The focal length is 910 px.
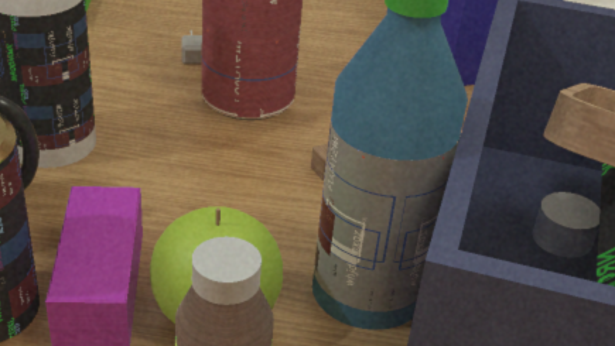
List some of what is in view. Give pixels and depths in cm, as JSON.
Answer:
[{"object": "can", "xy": [250, 31], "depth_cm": 65.3}]

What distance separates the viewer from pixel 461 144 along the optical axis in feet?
1.553

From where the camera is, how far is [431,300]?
407 mm

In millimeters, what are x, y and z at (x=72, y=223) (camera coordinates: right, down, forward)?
(-136, 29, 522)

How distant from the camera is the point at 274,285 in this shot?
1.608 ft

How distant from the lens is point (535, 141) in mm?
677

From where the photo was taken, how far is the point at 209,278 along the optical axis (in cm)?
37.8

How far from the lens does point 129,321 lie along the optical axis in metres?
0.492

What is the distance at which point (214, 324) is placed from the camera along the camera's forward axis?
0.389 metres

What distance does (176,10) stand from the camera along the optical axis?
0.845 metres
